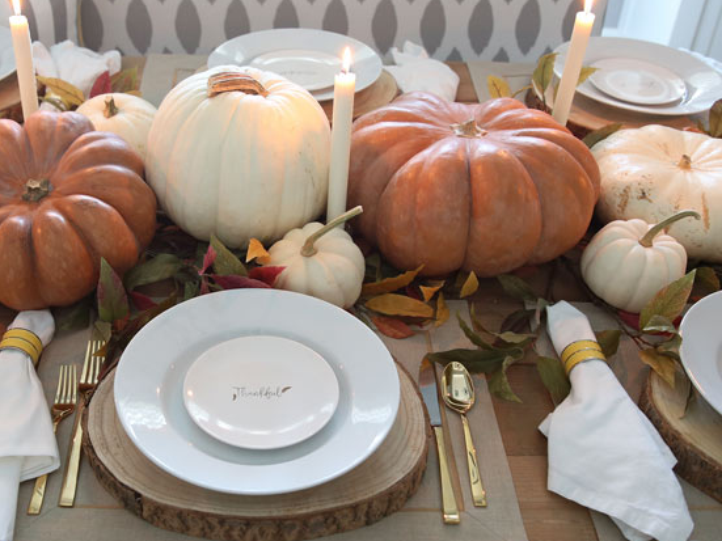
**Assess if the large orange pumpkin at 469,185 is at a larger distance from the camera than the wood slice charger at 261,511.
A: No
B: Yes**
B

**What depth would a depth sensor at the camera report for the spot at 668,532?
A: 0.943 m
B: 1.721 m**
A

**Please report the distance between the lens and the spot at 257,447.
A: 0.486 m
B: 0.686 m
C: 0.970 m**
C

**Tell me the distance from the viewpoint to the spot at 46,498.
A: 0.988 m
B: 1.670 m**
A

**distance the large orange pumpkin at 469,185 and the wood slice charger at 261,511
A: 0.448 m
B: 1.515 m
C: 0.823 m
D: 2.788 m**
A

